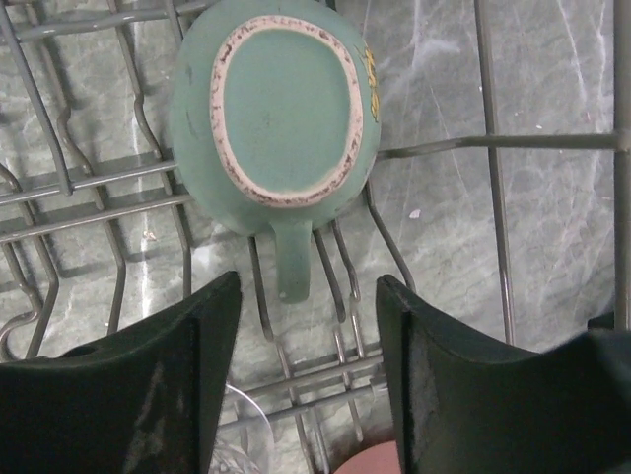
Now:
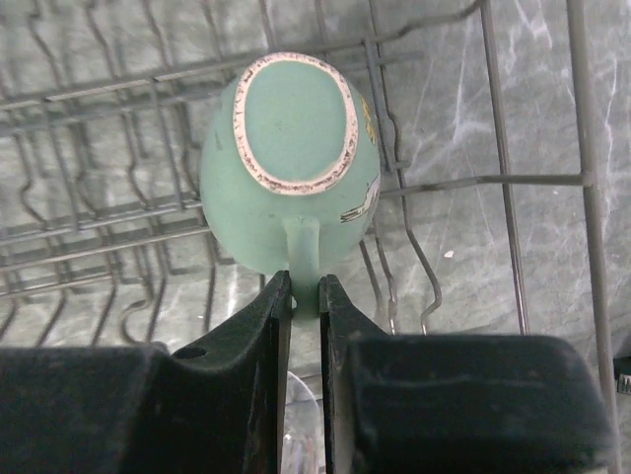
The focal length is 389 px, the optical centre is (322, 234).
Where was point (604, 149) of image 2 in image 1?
[596, 68]
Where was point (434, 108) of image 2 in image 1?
[385, 23]
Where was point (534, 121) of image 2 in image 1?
[513, 36]
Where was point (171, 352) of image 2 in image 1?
on the gripper
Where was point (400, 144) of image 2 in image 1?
hidden
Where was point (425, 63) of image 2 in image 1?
out of view
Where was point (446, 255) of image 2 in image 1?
[411, 215]
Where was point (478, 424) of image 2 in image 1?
on the gripper
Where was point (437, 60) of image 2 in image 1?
out of view
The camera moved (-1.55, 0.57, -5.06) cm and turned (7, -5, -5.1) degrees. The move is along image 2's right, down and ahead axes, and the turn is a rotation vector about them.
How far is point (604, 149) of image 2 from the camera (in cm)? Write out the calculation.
Same point in image 1: (596, 68)
Lens distortion: small
Corrected for the turn = (596, 68) rotated by (-7, 5, 5.1) degrees = (650, 139)
Disparity in x = 650 - 604 = 46 px
Pixels from centre = 650 - 322 = 328 px
Depth = (focal length × move right - pixels from centre × move ahead) / disparity = (389 × (-1.55) - 328 × (-5.06)) / 46 = (-602.95 - (-1659.68)) / 46 = 1056.73 / 46 = 23.0 cm
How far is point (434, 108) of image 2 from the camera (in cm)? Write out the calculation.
Same point in image 1: (385, 23)
Lens distortion: small
Corrected for the turn = (385, 23) rotated by (-7, 5, 5.1) degrees = (432, 85)
Disparity in y = 85 - 108 = -23 px
Pixels from centre = 85 - 234 = -149 px
Depth = (focal length × move down - pixels from centre × move ahead) / disparity = (389 × 0.57 - (-149) × (-5.06)) / (-23) = (221.73 - 753.94) / (-23) = -532.21 / (-23) = 23.1 cm
